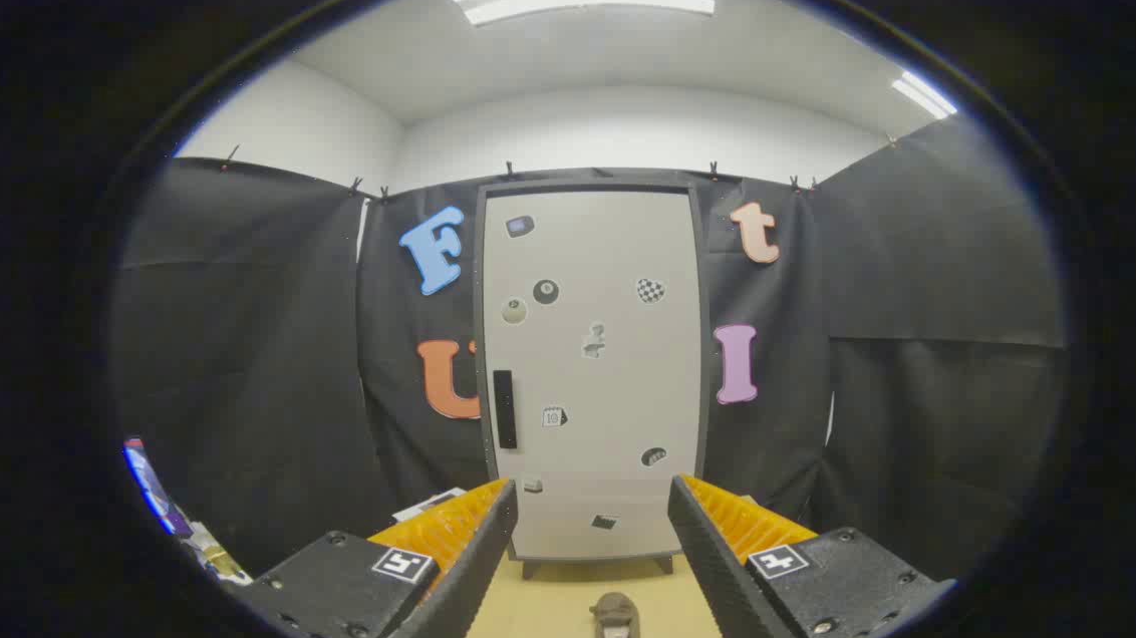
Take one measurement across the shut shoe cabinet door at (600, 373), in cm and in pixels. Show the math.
True size: about 36.3 cm
Opposite edges: (484, 377), (701, 371)
Apparent size = sqrt((701 - 484)^2 + (377 - 371)^2) = 217 px
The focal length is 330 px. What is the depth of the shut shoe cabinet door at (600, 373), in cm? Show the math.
Depth = focal length * true size / apparent size = 330 * 36.3 / 217 = 55.2 cm
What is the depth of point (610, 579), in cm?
64.2
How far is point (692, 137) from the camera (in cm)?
104.1
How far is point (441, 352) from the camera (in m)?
1.083
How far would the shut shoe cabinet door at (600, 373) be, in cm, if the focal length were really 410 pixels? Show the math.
Depth = focal length * true size / apparent size = 410 * 36.3 / 217 = 68.6 cm
